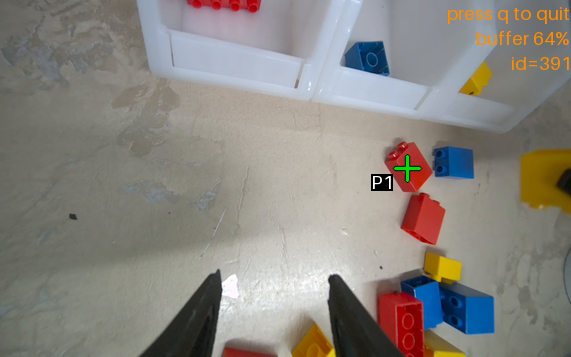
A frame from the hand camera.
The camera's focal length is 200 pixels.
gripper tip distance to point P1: 7.3 inches
